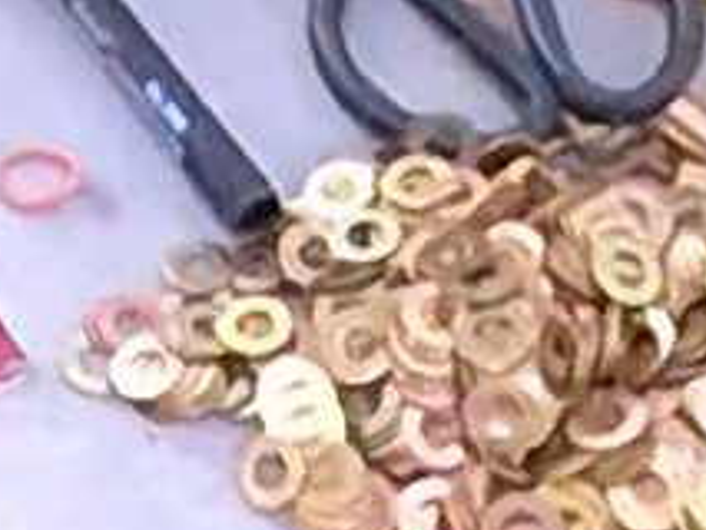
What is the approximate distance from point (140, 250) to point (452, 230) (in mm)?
71

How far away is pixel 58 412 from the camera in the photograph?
0.404 m

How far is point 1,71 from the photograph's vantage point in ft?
1.483

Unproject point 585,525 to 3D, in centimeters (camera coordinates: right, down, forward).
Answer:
(4.7, 5.3, 38.8)

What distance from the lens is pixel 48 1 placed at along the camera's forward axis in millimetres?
456

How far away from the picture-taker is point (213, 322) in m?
0.414

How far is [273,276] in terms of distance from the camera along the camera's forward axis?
1.395 ft

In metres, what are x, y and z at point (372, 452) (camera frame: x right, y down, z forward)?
(0.004, 0.039, 0.397)

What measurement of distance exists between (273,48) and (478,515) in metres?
0.142

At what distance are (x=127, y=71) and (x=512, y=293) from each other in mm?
110

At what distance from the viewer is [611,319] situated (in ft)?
1.318

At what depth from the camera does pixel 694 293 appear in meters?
0.412

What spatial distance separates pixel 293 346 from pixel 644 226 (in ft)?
0.266

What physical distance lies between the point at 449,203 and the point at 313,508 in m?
0.079

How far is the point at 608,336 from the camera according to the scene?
15.76 inches

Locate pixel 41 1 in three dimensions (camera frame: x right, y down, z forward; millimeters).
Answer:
(-76, -65, 457)

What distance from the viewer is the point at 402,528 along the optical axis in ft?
1.282

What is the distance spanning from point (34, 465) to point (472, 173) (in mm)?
120
